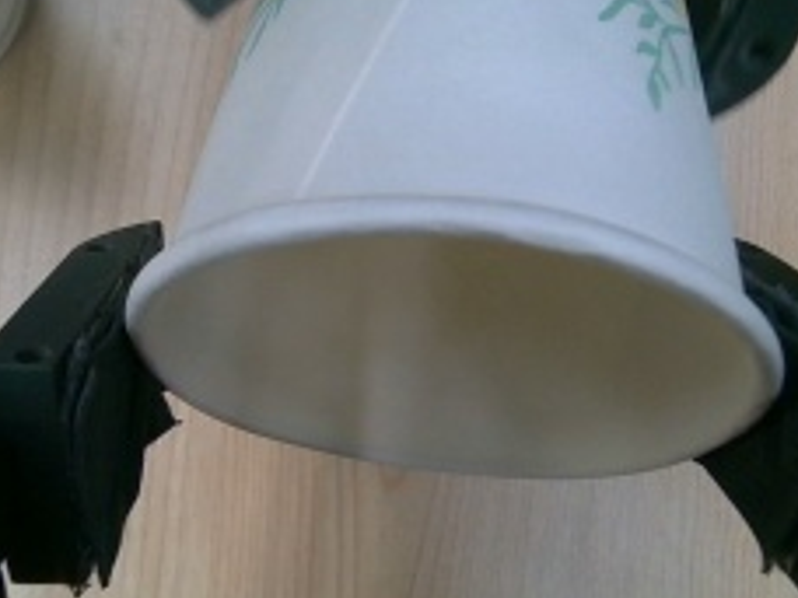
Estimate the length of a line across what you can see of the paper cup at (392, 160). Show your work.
Physical size ≈ 4.8 cm
Edge pixels: (201, 160), (719, 160)
Size in pixels = 719 − 201 = 518 px
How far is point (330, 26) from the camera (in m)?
0.07
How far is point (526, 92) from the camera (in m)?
0.06
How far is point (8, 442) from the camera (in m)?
0.07
